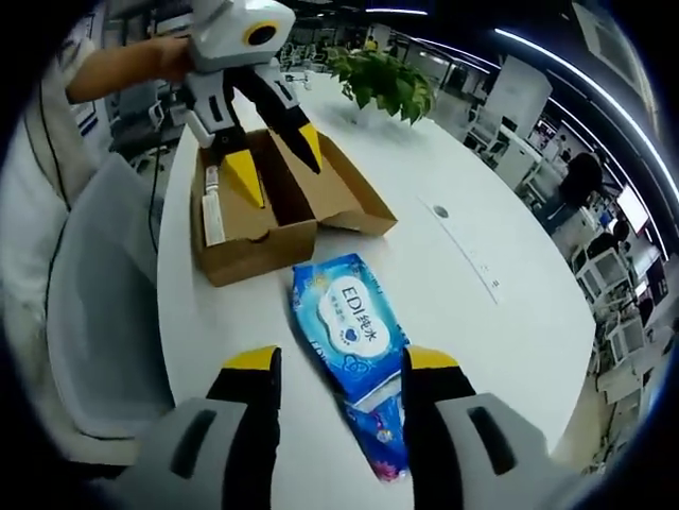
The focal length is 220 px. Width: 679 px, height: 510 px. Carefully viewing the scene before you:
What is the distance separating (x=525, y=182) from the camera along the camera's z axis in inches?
80.41

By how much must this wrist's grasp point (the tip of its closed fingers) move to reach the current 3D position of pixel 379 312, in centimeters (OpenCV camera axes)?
(3.9, 2.4, 15.1)

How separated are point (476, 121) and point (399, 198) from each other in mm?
3181

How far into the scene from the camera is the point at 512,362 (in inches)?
11.38

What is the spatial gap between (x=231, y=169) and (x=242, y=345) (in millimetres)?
216

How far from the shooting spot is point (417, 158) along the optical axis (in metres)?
0.646

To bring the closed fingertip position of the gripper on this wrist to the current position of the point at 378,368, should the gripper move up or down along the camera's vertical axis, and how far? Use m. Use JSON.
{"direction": "down", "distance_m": 0.083}

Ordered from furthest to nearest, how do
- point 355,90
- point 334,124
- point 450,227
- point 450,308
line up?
point 334,124 → point 355,90 → point 450,227 → point 450,308

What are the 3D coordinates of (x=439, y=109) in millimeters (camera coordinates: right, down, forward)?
(2180, -3093, 3834)

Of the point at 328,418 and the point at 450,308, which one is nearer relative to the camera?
the point at 328,418

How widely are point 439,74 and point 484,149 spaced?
132.43 inches

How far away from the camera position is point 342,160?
0.467m

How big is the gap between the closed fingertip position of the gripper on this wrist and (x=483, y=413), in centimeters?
8.9

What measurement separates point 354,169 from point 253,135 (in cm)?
23.2

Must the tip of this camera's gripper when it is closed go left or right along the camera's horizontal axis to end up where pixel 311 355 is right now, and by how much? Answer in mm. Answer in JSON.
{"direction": "left", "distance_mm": 48}

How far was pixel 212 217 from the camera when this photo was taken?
28.0 centimetres

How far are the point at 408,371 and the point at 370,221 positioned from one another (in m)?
0.256

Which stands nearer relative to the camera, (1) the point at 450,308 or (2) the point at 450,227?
(1) the point at 450,308

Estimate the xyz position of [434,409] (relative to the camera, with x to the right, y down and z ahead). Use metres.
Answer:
(0.030, 0.051, 0.054)

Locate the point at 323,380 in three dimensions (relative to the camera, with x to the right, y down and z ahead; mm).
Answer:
(-21, 161, 244)

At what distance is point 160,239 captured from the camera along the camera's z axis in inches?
12.09

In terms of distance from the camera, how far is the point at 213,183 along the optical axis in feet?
1.211

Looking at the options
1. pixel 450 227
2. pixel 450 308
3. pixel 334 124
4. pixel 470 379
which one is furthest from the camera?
pixel 334 124

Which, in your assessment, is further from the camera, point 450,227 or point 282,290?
point 450,227

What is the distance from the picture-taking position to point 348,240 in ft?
1.265

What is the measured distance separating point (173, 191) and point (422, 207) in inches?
22.40

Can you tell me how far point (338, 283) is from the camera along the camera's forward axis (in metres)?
0.291
